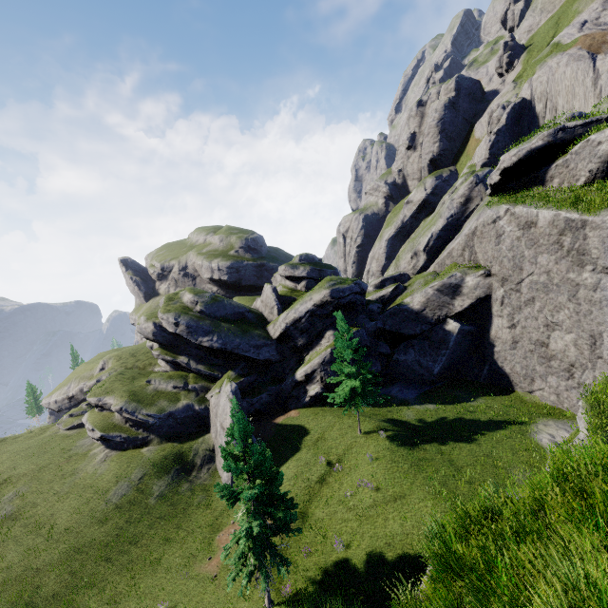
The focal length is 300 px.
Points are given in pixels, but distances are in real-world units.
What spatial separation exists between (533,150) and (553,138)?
5.13 ft

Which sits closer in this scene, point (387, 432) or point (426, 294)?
point (387, 432)

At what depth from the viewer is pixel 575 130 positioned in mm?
26047

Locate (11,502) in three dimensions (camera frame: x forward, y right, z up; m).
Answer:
(26.62, -25.58, -17.35)

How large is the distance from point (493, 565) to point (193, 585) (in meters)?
20.8

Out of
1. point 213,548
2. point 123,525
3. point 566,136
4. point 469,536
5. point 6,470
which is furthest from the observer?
point 6,470

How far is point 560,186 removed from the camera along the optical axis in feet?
87.8

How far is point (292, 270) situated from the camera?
1657 inches

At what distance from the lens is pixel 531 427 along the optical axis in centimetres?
2381

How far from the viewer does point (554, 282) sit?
23.9 meters

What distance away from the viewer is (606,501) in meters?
6.04

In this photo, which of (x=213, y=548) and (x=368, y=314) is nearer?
(x=213, y=548)

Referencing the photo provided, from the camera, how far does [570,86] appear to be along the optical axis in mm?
41656

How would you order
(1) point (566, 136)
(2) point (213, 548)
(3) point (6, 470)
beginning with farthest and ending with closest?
(3) point (6, 470) → (1) point (566, 136) → (2) point (213, 548)

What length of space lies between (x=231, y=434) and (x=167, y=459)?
764 inches

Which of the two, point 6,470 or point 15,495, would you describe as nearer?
point 15,495

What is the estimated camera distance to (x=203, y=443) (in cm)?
3116

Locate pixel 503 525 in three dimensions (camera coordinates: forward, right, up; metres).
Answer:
(6.76, 4.45, -4.93)

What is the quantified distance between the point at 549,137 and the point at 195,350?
136ft

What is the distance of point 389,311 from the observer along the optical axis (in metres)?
34.3

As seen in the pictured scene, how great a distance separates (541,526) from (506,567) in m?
1.11

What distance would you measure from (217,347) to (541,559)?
31420 mm

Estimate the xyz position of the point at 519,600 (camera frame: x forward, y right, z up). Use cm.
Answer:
(548, 388, -535)
